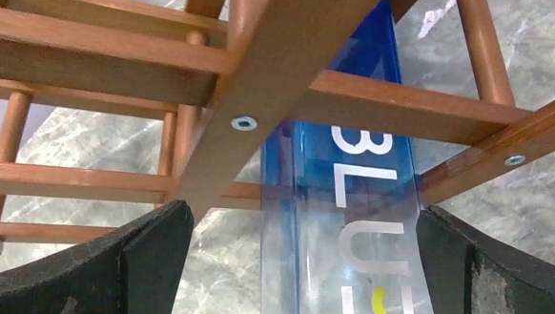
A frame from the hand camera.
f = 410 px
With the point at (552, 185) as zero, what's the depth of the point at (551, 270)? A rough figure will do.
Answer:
Around -13cm
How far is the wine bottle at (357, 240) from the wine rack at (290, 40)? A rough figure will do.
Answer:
Around 9cm
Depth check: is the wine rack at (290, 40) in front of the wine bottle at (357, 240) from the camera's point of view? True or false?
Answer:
True
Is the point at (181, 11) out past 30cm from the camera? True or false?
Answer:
False
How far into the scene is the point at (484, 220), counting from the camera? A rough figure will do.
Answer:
Around 22cm
